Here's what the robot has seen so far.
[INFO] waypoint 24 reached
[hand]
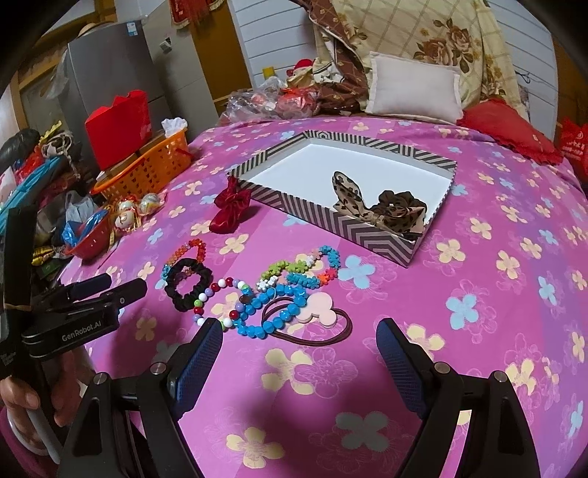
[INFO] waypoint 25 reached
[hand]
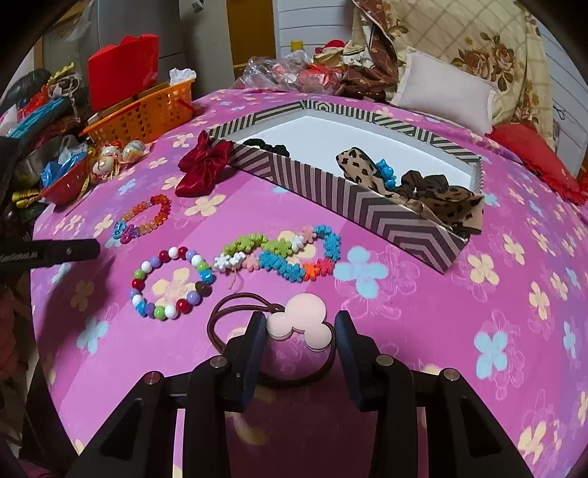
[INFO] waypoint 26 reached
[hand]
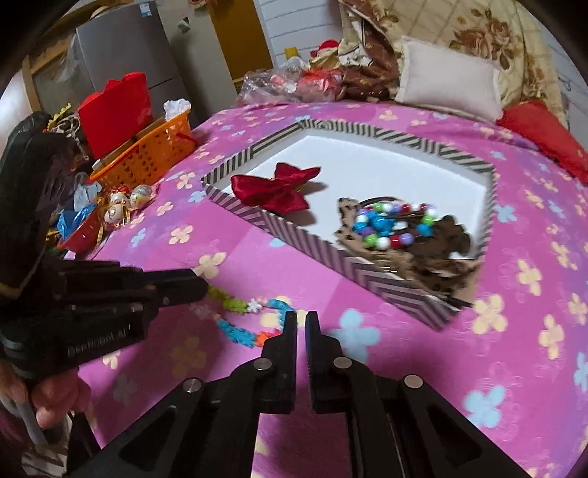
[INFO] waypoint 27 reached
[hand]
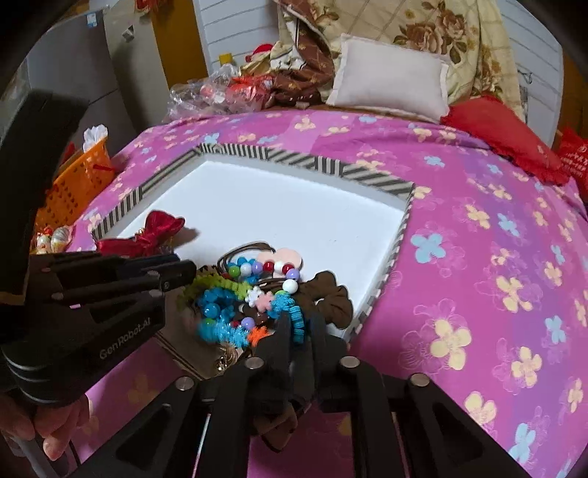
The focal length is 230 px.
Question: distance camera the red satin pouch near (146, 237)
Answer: 18.6 cm

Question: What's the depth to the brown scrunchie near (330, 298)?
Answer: 14.3 cm

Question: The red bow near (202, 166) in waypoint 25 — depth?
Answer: 23.3 cm

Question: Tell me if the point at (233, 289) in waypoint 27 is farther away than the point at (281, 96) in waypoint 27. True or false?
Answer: false

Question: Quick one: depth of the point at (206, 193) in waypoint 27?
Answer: 27.5 cm

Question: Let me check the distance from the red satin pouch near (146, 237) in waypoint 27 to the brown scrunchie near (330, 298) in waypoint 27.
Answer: 17.9 cm

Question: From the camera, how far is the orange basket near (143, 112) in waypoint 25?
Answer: 35.4 cm

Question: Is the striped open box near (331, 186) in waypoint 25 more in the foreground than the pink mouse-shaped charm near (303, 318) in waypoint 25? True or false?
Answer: false

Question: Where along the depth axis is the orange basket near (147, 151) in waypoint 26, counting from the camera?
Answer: 41.2 cm

